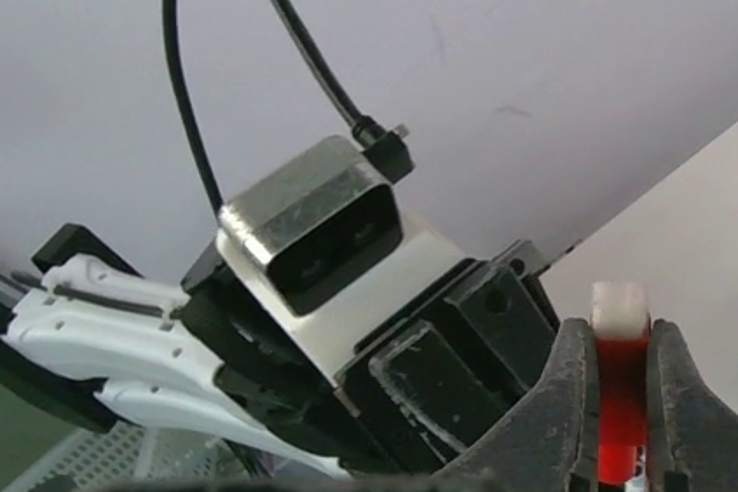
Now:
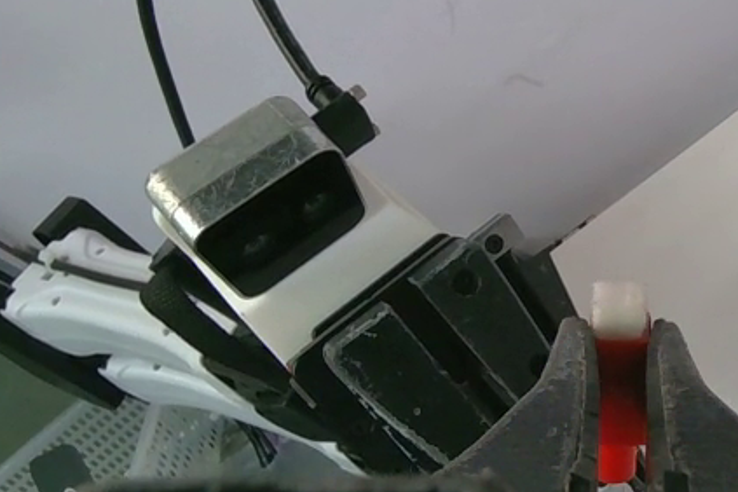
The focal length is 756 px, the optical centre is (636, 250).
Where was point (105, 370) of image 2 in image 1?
[101, 394]
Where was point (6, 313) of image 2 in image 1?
[7, 338]
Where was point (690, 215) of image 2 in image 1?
[673, 238]
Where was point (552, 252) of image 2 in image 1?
[540, 276]
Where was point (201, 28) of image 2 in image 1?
[200, 66]
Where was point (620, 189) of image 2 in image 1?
[605, 214]
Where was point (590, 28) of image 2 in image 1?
[574, 61]
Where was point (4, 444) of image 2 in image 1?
out of view
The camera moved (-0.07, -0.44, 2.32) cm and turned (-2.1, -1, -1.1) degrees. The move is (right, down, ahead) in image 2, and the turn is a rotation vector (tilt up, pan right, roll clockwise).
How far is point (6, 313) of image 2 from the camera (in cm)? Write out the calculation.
Same point in image 1: (7, 338)
Lens distortion: too large to triangulate
Depth ≈ 42.0 cm
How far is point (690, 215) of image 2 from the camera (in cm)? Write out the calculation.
Same point in image 1: (673, 238)
Lens distortion: small
With the camera's turn undone = (673, 238) rotated by (2.1, 1, 1.1) degrees = (687, 211)
Shift in y = 211 - 215 = -4 px, too small to triangulate
Depth ≈ 62.7 cm
